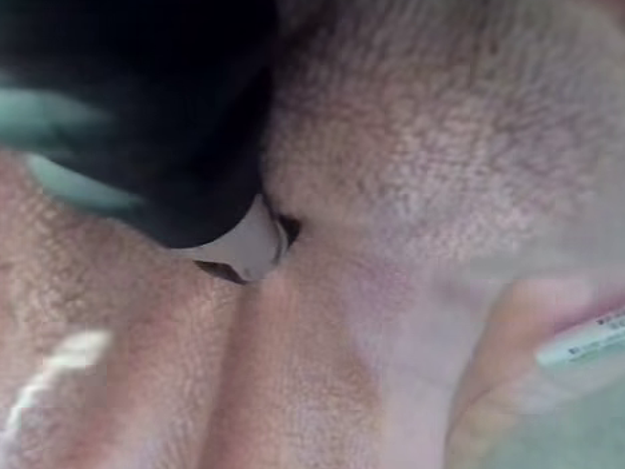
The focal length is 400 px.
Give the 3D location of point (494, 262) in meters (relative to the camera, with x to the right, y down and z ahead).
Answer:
(0.050, 0.007, 0.113)

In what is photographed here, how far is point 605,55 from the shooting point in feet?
0.281

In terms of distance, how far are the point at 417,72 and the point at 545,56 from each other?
2.6cm

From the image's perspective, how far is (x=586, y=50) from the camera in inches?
3.27

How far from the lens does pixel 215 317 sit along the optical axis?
0.104 metres

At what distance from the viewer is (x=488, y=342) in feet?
0.542

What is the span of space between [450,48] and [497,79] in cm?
1.1

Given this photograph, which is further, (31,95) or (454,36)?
(454,36)

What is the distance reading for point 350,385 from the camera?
12.7 cm

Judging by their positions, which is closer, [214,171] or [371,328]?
[214,171]

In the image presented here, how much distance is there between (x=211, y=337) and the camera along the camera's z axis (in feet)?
0.344

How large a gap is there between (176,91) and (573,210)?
9.0 cm

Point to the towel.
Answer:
[433,150]

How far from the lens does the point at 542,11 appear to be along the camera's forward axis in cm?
7.8

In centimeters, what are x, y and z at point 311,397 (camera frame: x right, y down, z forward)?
(0.0, 4.9, 12.2)

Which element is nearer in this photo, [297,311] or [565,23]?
[565,23]

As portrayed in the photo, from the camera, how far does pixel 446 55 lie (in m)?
0.075

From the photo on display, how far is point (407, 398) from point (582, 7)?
0.114 m
